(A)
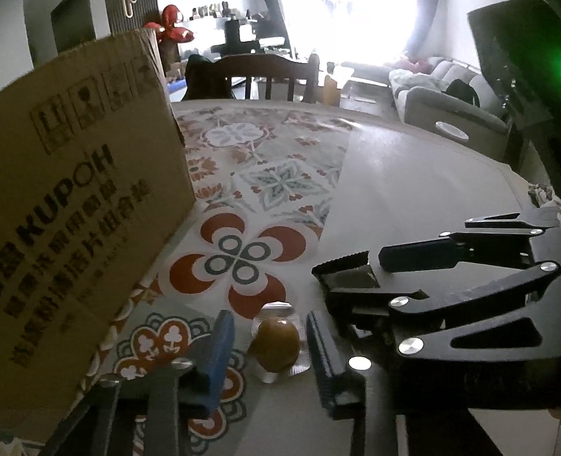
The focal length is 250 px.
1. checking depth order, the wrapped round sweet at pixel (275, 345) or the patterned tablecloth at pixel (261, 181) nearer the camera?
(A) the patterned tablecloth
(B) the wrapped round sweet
B
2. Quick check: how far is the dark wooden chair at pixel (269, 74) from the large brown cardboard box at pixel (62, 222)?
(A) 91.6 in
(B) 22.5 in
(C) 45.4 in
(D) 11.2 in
B
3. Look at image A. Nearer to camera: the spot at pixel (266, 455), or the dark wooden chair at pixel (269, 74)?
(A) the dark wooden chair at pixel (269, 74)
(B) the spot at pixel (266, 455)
B
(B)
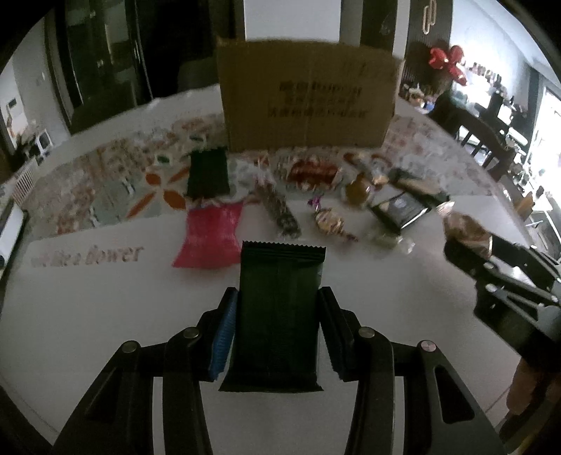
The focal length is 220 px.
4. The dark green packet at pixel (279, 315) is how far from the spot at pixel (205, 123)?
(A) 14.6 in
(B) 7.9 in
A
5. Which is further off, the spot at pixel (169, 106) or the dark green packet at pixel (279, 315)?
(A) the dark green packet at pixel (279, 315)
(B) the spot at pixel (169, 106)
B
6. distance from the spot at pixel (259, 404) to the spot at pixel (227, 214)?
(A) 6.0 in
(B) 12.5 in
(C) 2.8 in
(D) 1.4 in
A
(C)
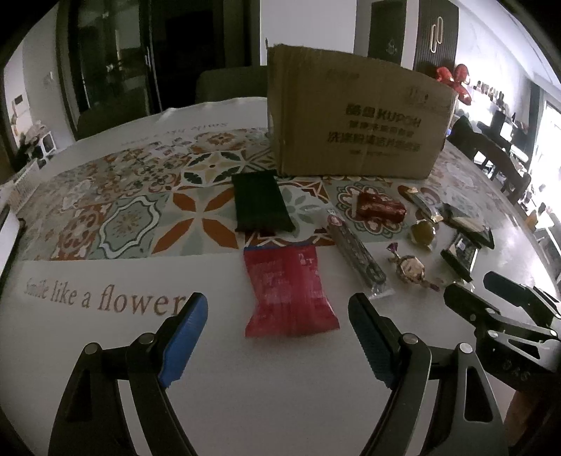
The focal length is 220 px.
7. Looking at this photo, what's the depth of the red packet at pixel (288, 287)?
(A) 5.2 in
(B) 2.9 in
A
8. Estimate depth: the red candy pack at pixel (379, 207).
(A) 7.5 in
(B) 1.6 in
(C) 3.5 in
A
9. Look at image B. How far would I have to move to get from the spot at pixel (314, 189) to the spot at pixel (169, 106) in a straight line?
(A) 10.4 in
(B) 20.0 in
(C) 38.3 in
B
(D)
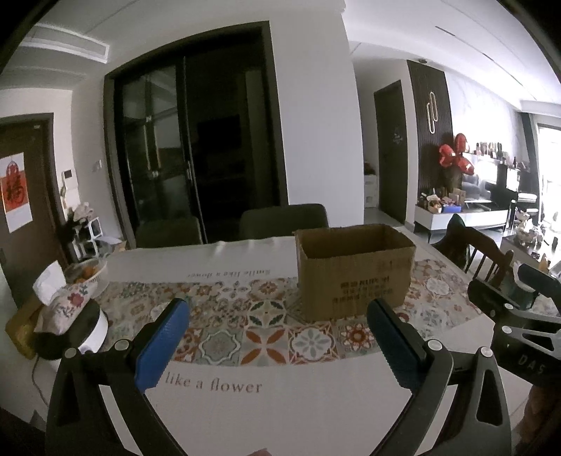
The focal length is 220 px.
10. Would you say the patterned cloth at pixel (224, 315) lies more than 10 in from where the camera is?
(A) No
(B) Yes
B
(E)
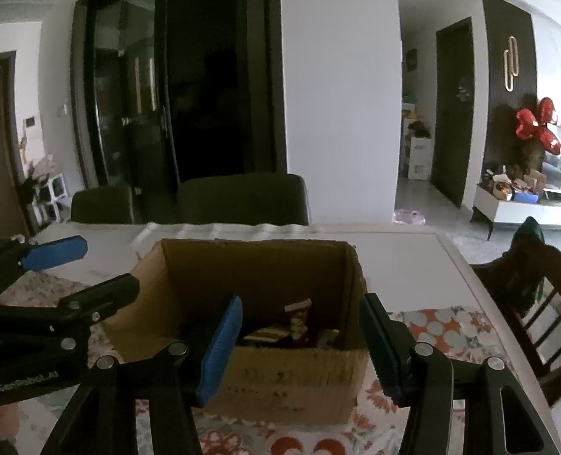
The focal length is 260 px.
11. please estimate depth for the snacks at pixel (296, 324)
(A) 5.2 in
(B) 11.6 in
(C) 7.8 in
B
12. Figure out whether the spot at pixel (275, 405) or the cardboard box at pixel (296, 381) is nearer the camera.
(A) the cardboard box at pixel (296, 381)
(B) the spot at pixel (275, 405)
A
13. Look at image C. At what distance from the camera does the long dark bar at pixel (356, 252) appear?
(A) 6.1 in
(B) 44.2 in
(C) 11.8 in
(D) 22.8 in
A
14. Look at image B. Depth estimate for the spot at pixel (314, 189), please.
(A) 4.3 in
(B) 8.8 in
B
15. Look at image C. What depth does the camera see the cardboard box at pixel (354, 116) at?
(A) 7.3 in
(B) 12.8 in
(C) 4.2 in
A
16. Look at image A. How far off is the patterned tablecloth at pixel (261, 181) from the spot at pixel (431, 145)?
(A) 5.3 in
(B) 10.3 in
B
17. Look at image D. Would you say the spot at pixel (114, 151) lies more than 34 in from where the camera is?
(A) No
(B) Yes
B
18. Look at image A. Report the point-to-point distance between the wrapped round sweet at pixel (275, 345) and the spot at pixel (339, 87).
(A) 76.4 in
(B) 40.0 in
A
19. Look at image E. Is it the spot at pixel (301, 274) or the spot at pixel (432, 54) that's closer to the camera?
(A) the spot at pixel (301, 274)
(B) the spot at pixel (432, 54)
A
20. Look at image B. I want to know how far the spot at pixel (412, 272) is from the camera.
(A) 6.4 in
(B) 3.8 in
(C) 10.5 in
A
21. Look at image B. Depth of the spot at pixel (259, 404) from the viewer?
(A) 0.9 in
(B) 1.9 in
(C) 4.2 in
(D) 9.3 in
C
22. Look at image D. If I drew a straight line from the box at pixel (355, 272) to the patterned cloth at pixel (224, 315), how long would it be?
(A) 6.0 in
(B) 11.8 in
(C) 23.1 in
B
